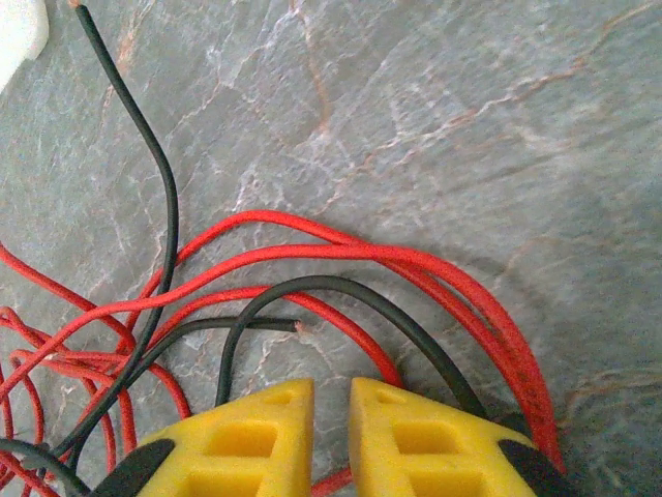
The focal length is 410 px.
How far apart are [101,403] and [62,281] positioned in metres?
0.079

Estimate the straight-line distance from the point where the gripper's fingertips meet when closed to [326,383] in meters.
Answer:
0.008

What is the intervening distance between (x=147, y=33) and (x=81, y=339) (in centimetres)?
12.9

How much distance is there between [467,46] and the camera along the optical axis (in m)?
0.080

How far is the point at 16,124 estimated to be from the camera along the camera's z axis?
0.211 metres

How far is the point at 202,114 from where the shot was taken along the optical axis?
0.126m

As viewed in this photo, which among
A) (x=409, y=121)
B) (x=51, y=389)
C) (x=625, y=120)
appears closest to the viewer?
(x=625, y=120)

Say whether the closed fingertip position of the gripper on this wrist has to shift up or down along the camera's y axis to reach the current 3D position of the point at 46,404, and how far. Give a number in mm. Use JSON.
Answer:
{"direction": "down", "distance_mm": 43}

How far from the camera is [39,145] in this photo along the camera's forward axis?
0.196m

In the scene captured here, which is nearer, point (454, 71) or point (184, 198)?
point (454, 71)

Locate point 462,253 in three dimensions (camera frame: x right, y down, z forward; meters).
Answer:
(0.026, 0.002, 0.082)

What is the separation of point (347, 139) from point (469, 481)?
0.239ft

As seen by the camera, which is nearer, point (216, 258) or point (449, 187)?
point (449, 187)

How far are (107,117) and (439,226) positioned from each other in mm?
143

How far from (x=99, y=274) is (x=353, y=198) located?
0.125m

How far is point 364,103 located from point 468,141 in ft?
0.087

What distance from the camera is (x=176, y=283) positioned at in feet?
0.444

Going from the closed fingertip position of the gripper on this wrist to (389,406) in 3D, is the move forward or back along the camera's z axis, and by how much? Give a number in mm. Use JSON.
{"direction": "back", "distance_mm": 18}

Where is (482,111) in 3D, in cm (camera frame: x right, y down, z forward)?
(2.9, -2.6, 7.9)

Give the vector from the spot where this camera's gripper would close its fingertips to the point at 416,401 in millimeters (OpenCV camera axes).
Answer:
(15, -5, -16)

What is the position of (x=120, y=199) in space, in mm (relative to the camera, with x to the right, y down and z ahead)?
(-83, -18, 155)

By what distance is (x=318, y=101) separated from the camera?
101mm

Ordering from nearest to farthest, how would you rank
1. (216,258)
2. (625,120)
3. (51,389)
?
(625,120) < (216,258) < (51,389)

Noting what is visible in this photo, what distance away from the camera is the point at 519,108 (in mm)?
75

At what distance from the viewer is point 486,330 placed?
78 millimetres

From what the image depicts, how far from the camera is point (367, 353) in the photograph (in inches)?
3.62

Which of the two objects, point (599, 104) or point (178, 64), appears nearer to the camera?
point (599, 104)
